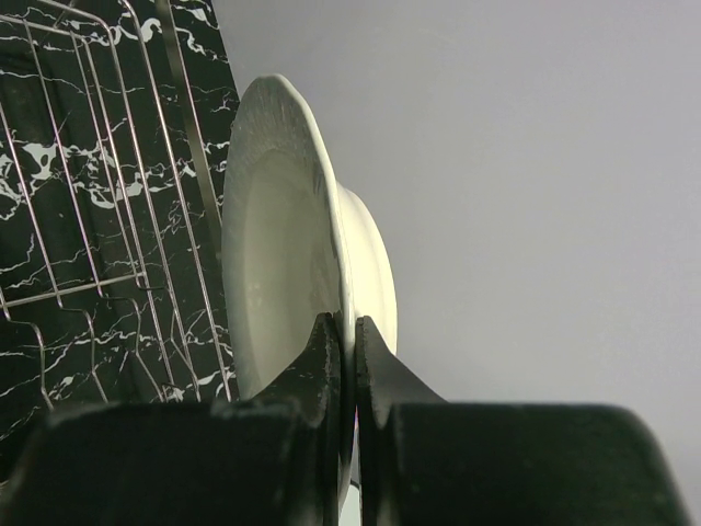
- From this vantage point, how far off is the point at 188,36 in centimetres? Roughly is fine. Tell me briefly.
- 46 centimetres.
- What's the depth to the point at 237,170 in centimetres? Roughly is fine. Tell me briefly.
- That's 21 centimetres.
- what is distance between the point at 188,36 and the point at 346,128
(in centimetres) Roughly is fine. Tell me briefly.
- Around 20 centimetres.
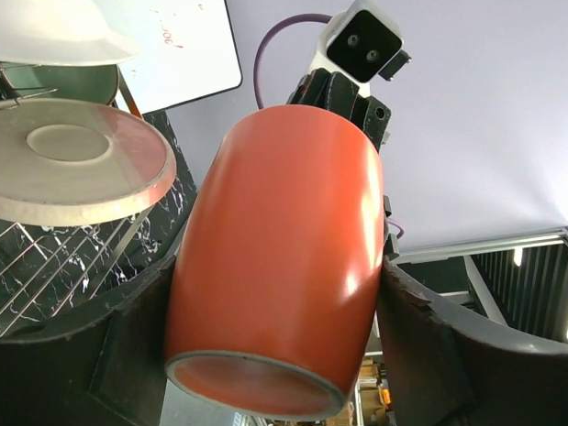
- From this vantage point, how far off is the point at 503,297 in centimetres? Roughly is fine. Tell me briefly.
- 401 centimetres.
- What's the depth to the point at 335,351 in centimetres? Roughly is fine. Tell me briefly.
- That's 10 centimetres.
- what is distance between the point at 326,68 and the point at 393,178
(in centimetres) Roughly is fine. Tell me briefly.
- Around 71 centimetres.
